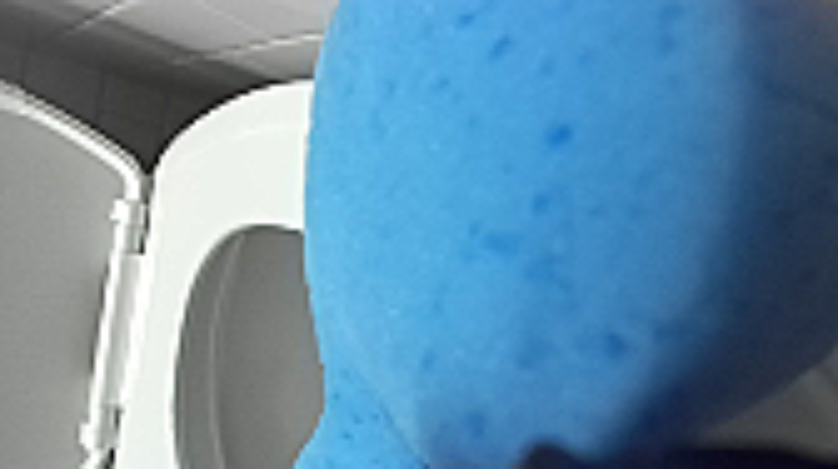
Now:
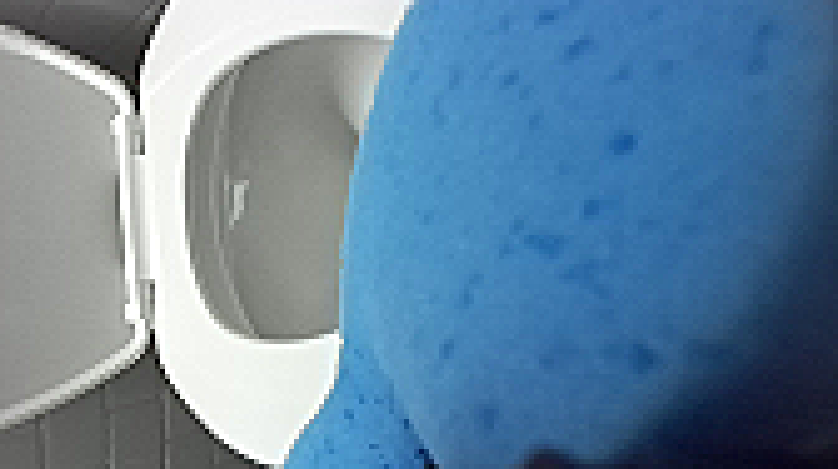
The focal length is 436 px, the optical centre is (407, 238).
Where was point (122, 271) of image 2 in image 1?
[88, 383]
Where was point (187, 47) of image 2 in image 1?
[226, 170]
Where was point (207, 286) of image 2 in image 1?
[184, 435]
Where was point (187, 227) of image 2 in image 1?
[177, 362]
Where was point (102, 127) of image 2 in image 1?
[104, 207]
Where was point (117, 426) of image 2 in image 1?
out of view
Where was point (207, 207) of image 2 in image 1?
[206, 333]
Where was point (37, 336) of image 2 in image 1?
out of view
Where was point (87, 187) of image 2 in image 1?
[67, 279]
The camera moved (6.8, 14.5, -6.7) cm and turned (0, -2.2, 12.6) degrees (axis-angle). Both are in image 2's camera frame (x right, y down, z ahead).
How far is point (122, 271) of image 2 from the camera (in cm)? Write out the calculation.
Same point in image 1: (88, 383)
Lens distortion: small
Without the rotation = (88, 383) rotated by (0, 2.2, -12.6) degrees = (151, 442)
Disparity in y = 442 - 271 = 171 px
Pixels from centre = 442 - 238 = 204 px
Depth = (focal length * move down - pixels from centre * move ahead) / disparity = (436 * 14.5 - 204 * (-6.7)) / 171 = (6322 - (-1366.8)) / 171 = 7688.8 / 171 = 45.0 cm
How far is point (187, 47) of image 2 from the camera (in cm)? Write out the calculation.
Same point in image 1: (226, 170)
Lens distortion: small
Without the rotation = (226, 170) rotated by (0, 2.2, -12.6) degrees = (235, 210)
Disparity in y = 210 - 47 = 163 px
Pixels from centre = 210 - 238 = -28 px
Depth = (focal length * move down - pixels from centre * move ahead) / disparity = (436 * 14.5 - (-28) * (-6.7)) / 163 = (6322 - 187.6) / 163 = 6134.4 / 163 = 37.6 cm
